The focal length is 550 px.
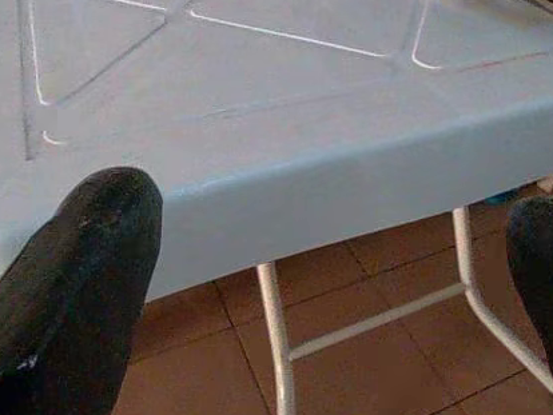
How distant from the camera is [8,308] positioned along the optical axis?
0.065 metres

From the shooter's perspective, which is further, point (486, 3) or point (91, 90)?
point (486, 3)

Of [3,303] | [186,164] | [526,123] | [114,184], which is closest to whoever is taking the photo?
[3,303]

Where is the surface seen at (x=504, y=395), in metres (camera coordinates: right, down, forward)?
(0.367, 0.303, 0.873)

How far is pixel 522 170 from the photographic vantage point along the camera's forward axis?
20.5 centimetres

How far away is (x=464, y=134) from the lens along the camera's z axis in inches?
7.17

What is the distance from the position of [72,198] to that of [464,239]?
862mm

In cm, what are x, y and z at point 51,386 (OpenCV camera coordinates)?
(-2.6, 2.0, 6.4)

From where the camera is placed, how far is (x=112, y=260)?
0.260ft

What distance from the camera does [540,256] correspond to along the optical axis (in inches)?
3.50

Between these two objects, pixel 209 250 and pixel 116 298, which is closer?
pixel 116 298

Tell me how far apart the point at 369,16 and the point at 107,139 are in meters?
0.140

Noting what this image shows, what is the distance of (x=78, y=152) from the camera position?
0.557 ft

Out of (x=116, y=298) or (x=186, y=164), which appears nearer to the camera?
(x=116, y=298)

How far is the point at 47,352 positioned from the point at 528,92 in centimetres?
18.8

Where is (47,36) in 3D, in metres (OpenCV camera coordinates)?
(-0.101, -0.075, 0.237)

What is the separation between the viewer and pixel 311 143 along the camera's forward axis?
0.563 feet

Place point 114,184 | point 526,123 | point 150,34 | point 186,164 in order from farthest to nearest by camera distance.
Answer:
point 150,34 > point 526,123 > point 186,164 > point 114,184

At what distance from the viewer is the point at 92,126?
181mm

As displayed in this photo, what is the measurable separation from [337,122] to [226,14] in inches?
4.09

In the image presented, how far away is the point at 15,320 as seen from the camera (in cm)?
6.3

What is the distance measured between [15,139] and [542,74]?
194 mm

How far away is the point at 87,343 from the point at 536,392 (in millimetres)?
959
